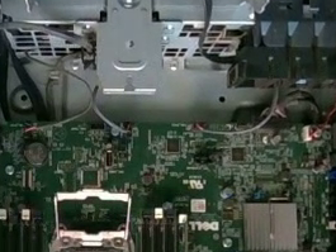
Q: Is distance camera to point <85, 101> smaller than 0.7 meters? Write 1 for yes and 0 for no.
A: 1
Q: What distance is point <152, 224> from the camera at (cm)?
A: 44.1 centimeters
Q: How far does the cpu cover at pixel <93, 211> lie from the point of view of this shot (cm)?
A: 44.0 centimeters
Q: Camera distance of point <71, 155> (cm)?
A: 44.7 centimeters
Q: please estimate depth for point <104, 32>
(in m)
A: 0.384 meters
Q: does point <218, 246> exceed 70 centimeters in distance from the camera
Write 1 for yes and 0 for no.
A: 0
